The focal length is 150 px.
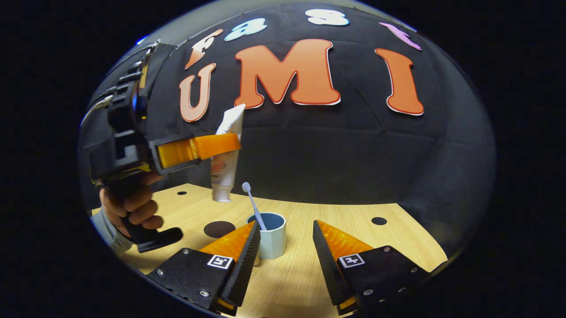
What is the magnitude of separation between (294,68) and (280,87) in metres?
0.096

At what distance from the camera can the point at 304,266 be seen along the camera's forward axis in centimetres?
20.1

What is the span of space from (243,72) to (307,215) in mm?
622

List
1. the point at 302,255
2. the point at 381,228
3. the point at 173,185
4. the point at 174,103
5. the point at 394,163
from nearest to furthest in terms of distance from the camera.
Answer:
the point at 302,255, the point at 381,228, the point at 394,163, the point at 174,103, the point at 173,185

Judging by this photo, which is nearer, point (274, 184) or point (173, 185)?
point (274, 184)

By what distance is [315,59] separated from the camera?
353mm

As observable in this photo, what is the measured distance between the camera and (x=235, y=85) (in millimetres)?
450

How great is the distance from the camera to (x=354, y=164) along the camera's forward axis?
1.429 ft

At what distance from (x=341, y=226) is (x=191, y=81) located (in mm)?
930

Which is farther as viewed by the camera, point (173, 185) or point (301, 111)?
point (173, 185)

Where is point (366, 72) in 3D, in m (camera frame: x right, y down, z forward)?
(0.282, -0.347, 0.325)

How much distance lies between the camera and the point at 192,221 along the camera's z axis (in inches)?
12.80

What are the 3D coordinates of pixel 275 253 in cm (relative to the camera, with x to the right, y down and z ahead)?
(-1.5, 19.9, 22.2)

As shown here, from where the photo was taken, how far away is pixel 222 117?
1.657 feet

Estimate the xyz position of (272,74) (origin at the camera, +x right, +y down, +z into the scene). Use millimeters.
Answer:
(-40, -349, 406)

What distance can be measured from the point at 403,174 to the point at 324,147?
334mm

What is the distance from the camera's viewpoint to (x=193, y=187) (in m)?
0.648

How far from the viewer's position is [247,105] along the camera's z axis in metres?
0.465

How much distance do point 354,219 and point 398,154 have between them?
0.295 meters

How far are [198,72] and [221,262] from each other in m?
0.797

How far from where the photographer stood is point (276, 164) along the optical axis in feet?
1.669

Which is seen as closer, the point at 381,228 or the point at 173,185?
the point at 381,228

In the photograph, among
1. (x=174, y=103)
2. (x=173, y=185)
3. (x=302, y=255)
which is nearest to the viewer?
(x=302, y=255)
